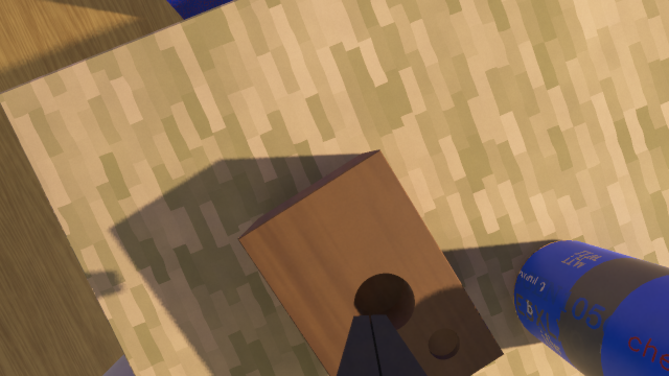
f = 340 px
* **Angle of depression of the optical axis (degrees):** 85
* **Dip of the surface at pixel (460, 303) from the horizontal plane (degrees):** 0
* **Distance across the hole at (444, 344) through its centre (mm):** 15
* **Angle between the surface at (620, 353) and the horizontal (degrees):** 90
